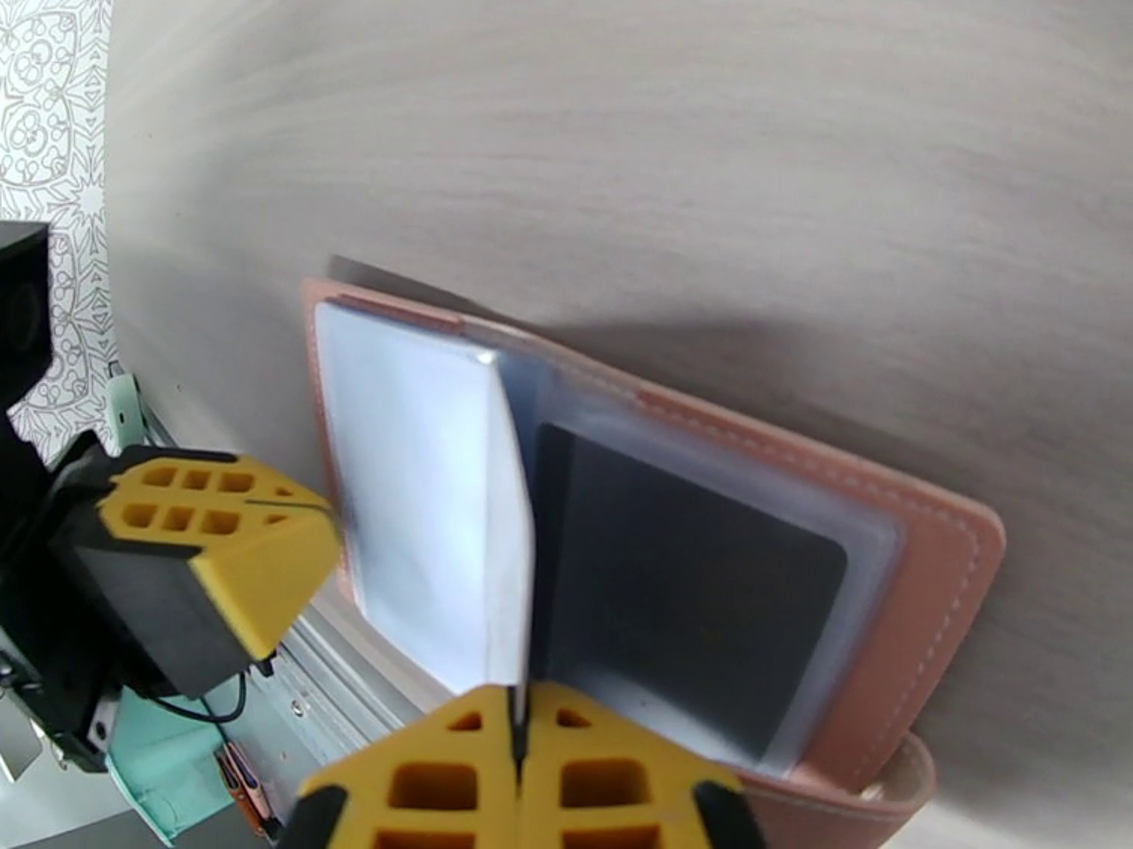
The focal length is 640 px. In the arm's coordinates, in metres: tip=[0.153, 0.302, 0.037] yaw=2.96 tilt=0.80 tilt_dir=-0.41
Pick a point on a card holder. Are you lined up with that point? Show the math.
Card holder: at (851, 777)
Spot straight below the gripper: (635, 646)
Gap right in the image ≈ 0.047 m
Gap up in the image ≈ -0.010 m
Image right, in the arm's axes = (cos(yaw), sin(yaw)) = (cos(2.96), sin(2.96)) = (-0.984, 0.181)
Image up, in the arm's axes = (-sin(yaw), cos(yaw)) = (-0.181, -0.984)
Move = gap right × image right + gap up × image up = 0.047 × (-0.984, 0.181) + (-0.010) × (-0.181, -0.984) = (-0.044, 0.018) m
New position = tip + move = (0.153, 0.302) + (-0.044, 0.018) = (0.109, 0.320) m
Length of the move = √((-0.044)² + 0.018²) = 0.048 m
Lined up (within 0.02 m)? 0.048 ≥ 0.02, so no
